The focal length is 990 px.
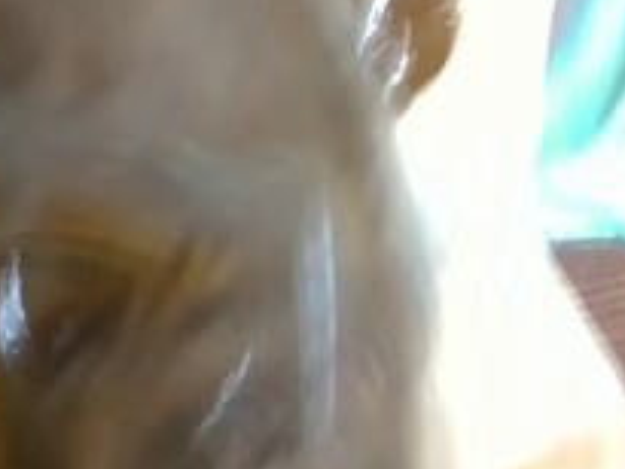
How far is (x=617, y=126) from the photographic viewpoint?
0.156 m

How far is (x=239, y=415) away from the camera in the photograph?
83 mm

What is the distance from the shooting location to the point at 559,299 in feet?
0.702

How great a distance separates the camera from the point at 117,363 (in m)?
0.083

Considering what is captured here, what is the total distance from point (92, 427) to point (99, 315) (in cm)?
1.0

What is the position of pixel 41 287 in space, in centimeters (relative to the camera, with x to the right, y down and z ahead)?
(-2.4, 0.5, 8.5)

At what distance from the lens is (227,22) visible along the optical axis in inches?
4.33

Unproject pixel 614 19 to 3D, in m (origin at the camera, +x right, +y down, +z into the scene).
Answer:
(0.042, -0.030, 0.152)

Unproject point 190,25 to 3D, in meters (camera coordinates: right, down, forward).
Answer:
(-0.014, -0.023, 0.109)

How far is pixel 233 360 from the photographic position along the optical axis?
0.085m

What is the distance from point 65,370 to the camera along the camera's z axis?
82 millimetres

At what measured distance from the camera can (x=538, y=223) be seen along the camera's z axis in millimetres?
170

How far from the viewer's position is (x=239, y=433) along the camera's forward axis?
0.271ft
